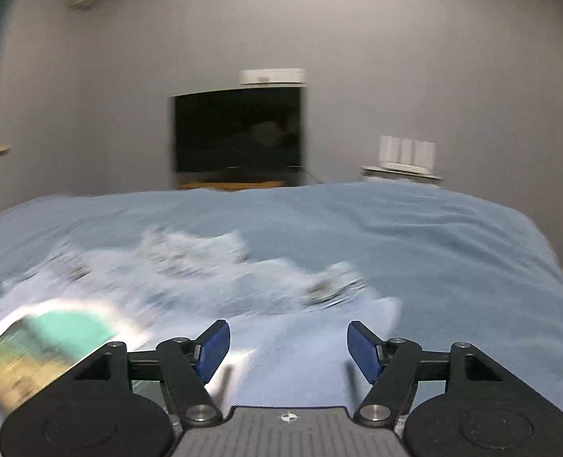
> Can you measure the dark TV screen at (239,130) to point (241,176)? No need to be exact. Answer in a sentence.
The dark TV screen at (239,130) and point (241,176) are 1 foot apart.
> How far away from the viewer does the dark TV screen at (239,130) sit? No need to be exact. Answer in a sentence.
From the lens, the dark TV screen at (239,130) is about 6 feet away.
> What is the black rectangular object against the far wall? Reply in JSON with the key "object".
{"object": "TV screen"}
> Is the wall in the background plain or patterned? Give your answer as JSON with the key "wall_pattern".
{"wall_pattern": "plain"}
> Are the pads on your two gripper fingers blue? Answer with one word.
Yes
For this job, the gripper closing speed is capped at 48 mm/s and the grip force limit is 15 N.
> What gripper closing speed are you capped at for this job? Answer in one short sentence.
The gripper closing speed is capped at 48 mm/s.
